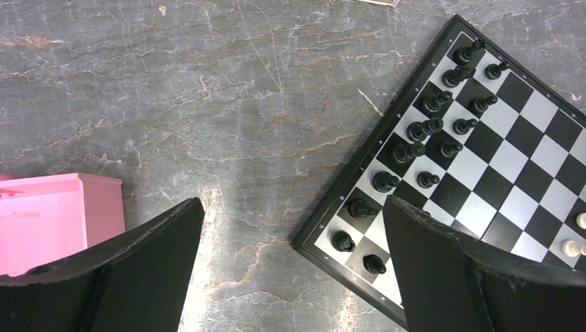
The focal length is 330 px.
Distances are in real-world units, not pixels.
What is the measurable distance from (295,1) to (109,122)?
0.211 m

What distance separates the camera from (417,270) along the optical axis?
0.111 m

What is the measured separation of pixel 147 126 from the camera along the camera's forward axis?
30.3cm

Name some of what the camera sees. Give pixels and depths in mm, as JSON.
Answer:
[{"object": "board", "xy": [520, 156], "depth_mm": 320}]

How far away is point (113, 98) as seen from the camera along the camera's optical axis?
302 mm

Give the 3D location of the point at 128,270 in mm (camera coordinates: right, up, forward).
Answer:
(-40, -25, 81)

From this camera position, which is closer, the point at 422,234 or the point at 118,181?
the point at 422,234

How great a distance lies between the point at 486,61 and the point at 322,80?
0.542 ft

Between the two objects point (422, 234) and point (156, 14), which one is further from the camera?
point (156, 14)

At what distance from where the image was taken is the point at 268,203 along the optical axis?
12.14 inches

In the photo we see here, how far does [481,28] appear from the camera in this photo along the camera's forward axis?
0.345 meters

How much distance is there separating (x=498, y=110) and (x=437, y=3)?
0.128 metres

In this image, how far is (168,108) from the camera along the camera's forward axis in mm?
306

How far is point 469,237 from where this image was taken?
9.7cm

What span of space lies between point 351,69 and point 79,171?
0.883 feet

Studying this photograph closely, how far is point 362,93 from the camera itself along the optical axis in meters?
0.326

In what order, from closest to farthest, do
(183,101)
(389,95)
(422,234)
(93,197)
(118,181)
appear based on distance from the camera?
(422,234) → (93,197) → (118,181) → (183,101) → (389,95)

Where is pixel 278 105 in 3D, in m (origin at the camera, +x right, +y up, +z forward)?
(-0.013, 0.058, 0.317)
